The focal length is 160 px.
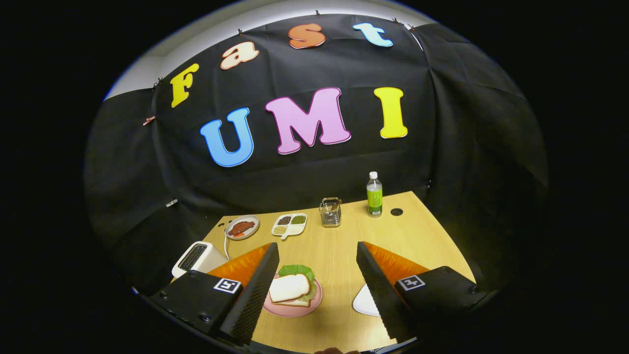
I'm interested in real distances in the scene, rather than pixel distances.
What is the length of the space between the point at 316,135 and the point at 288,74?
14.76 inches

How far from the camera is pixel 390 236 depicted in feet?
1.66

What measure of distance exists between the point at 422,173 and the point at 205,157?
126.4 centimetres

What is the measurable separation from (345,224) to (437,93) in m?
0.95

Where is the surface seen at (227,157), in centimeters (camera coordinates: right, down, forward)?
(-49.4, -16.0, 75.9)

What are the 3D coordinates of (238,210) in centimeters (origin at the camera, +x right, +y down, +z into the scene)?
(-51.1, 19.4, 91.6)

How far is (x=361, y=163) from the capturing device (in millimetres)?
769

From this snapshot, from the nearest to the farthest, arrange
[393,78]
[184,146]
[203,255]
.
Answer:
[203,255] → [393,78] → [184,146]

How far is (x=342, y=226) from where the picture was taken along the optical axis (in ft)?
2.06

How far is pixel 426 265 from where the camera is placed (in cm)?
33.5

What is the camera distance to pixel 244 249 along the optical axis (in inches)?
23.71

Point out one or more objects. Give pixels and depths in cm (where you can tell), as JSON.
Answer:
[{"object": "round pink plate", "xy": [295, 308]}, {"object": "pale wooden bench", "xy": [344, 245], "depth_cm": 52.6}, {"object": "white bread slice", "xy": [290, 287], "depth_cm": 35.4}]

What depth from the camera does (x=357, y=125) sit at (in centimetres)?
68.5

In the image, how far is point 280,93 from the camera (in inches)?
24.24

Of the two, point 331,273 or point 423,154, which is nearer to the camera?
point 331,273

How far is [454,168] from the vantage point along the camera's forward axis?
26.61 inches

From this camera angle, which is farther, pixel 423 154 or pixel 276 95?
pixel 423 154

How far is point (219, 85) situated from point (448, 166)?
1.38 meters
